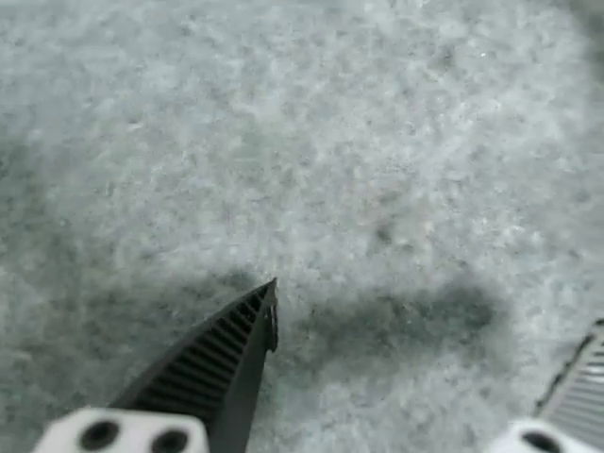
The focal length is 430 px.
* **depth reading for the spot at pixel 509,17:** 13 centimetres
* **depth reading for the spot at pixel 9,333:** 14 centimetres
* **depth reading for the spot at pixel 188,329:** 13 centimetres
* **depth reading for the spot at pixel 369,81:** 13 centimetres
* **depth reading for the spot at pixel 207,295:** 13 centimetres
